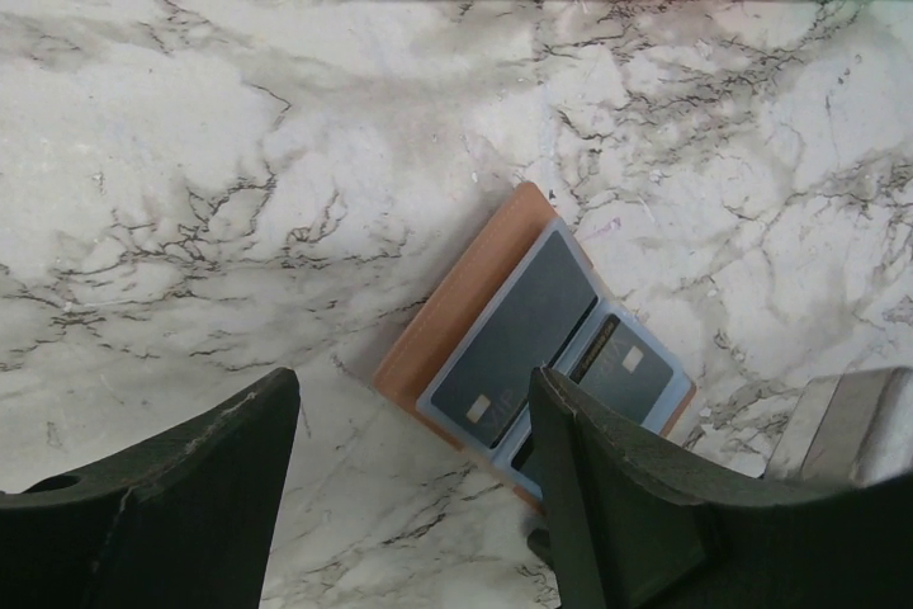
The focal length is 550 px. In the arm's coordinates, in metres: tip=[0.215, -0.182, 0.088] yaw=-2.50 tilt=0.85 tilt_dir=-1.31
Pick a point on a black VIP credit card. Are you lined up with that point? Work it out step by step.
Black VIP credit card: at (529, 329)
Spot straight below the gripper: (346, 339)
Gap right in the picture ≈ 0.076 m
Gap up in the picture ≈ 0.002 m
Picture right, in the arm's axes = (cos(yaw), sin(yaw)) = (cos(-2.50), sin(-2.50)) = (-0.801, -0.598)
Picture up, in the arm's axes = (-sin(yaw), cos(yaw)) = (0.598, -0.801)
Move = gap right × picture right + gap up × picture up = 0.076 × (-0.801, -0.598) + 0.002 × (0.598, -0.801) = (-0.060, -0.047) m
Goal = tip + move = (0.215, -0.182) + (-0.060, -0.047) = (0.155, -0.229) m
Length of the move = √((-0.060)² + (-0.047)²) = 0.076 m
Lined up (within 0.02 m)? 0.076 ≥ 0.02, so no
